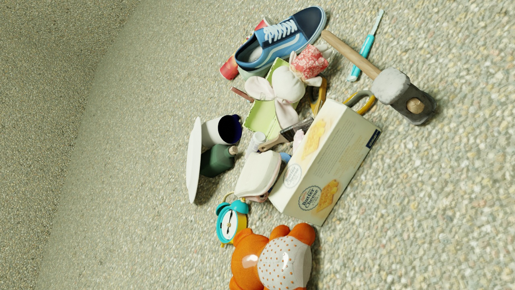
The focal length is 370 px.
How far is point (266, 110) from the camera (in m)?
0.837
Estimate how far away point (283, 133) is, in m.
0.769
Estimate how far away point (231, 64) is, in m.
1.060
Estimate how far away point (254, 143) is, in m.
0.840
